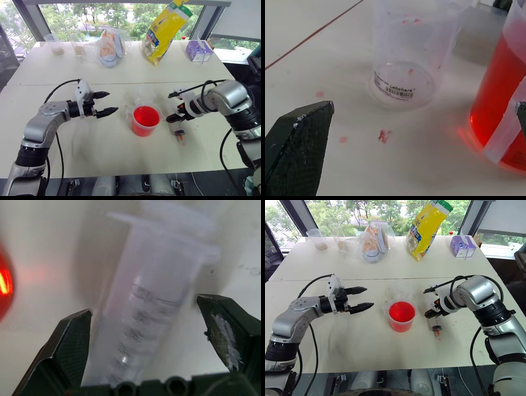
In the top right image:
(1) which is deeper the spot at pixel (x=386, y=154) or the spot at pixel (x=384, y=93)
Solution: Comparing the spot at pixel (x=384, y=93) and the spot at pixel (x=386, y=154), the more distant object is the spot at pixel (x=384, y=93).
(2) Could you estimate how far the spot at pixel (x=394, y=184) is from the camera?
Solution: From the viewpoint of this photo, the spot at pixel (x=394, y=184) is 6.6 in away.
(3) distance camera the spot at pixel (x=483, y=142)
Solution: In camera coordinates, the spot at pixel (x=483, y=142) has a depth of 7.8 in.
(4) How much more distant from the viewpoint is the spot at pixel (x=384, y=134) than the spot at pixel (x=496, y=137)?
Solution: Taking the spot at pixel (x=496, y=137) as the reference, the spot at pixel (x=384, y=134) is farther away by 1.2 in.
